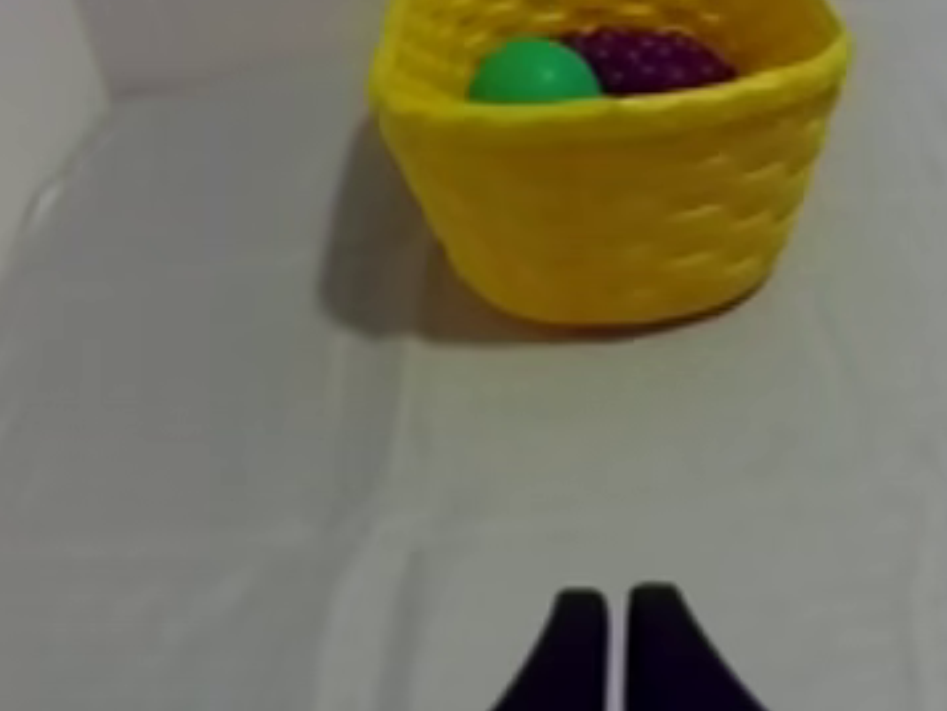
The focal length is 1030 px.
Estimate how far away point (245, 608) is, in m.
0.348
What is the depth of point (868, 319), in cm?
42.0
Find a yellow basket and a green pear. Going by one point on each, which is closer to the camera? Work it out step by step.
Yellow basket: pixel (616, 218), depth ~ 37.9 cm
Green pear: pixel (537, 70), depth ~ 45.7 cm
Compare the depths: 37.9 < 45.7
Closer to the camera: yellow basket
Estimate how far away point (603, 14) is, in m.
0.551
